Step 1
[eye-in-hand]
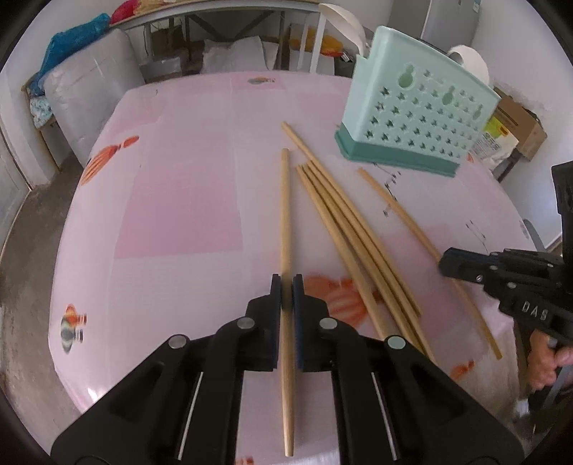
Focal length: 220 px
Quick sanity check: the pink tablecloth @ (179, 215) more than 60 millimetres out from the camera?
Yep.
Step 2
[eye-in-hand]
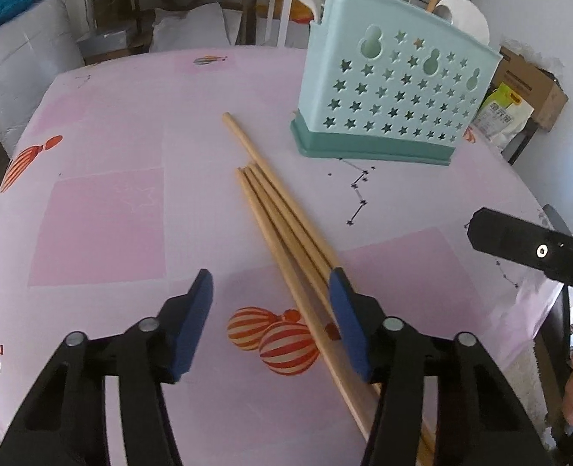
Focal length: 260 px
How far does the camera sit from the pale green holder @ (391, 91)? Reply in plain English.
Roughly 173 millimetres from the viewpoint.
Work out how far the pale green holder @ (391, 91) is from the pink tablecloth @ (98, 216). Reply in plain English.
Estimated: 233 millimetres.
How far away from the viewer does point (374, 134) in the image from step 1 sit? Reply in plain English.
Its depth is about 193 millimetres.
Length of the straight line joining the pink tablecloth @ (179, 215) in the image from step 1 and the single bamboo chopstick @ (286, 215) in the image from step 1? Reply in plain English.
I get 80 millimetres.
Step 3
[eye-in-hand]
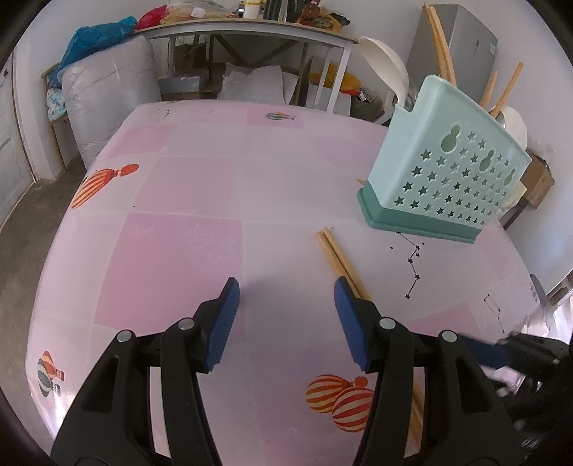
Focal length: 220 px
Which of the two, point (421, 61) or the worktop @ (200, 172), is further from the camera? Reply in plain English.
Point (421, 61), by depth.
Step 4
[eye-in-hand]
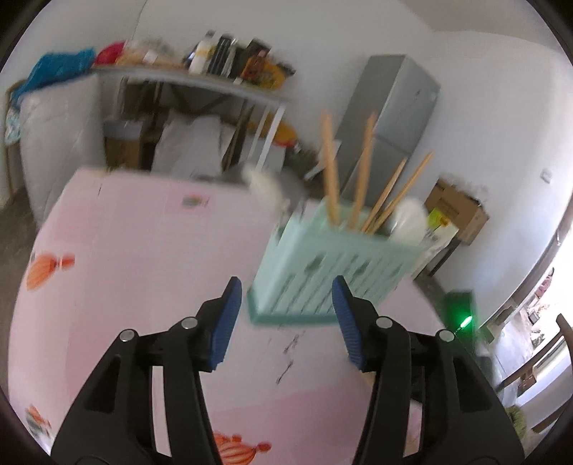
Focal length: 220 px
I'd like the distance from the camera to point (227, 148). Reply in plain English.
That's 1487 millimetres.
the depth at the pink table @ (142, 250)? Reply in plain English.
244 millimetres, roughly.
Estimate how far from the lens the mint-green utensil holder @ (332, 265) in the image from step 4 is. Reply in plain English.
I'd say 200 millimetres.
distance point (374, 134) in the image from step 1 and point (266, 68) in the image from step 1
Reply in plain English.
approx 1443 millimetres
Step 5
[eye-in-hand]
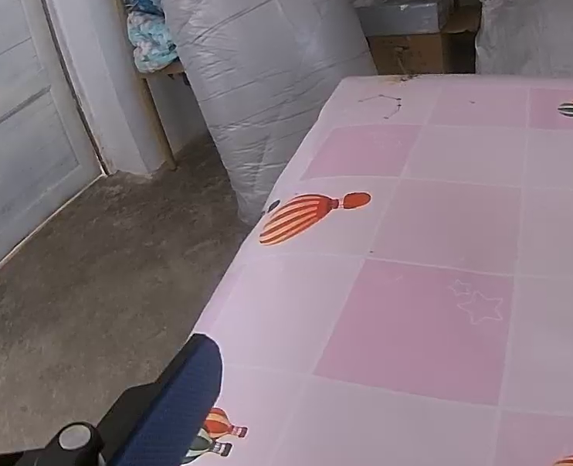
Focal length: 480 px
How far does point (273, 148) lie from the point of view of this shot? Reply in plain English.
Looks like 1111 millimetres.
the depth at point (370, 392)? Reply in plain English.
Looks like 231 millimetres.
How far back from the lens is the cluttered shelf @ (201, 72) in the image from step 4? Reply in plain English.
Somewhere near 782 millimetres.
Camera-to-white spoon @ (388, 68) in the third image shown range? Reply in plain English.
That's 131 millimetres.
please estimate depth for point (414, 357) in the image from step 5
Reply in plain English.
It's about 240 millimetres away.
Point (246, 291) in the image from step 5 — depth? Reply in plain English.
Roughly 321 millimetres from the viewpoint.
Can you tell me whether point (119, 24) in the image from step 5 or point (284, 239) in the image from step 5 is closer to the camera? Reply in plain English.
That would be point (284, 239) in the image from step 5.
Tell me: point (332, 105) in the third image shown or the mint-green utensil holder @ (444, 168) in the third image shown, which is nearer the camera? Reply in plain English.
The nearer one is the mint-green utensil holder @ (444, 168) in the third image shown.
